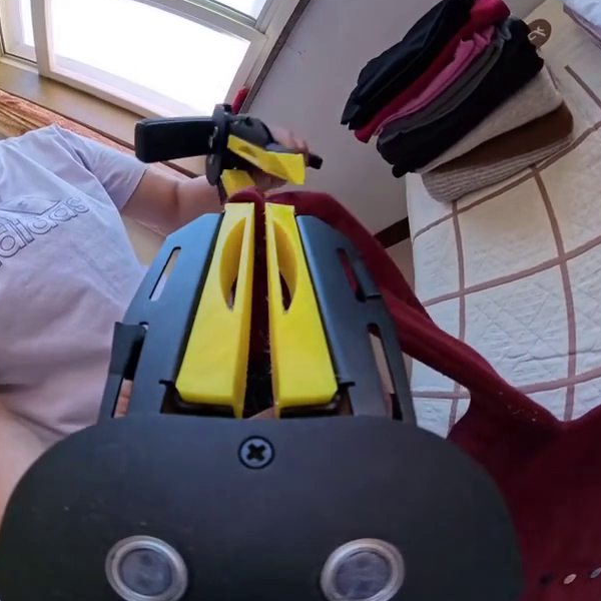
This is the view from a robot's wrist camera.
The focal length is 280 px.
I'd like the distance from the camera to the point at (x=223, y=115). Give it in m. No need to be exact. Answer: 0.22
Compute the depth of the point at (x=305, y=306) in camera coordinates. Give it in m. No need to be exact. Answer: 0.08
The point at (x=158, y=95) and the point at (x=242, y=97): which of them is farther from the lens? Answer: point at (x=158, y=95)
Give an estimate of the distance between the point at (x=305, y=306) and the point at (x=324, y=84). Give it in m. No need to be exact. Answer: 0.93
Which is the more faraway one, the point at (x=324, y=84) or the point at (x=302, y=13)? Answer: point at (x=324, y=84)
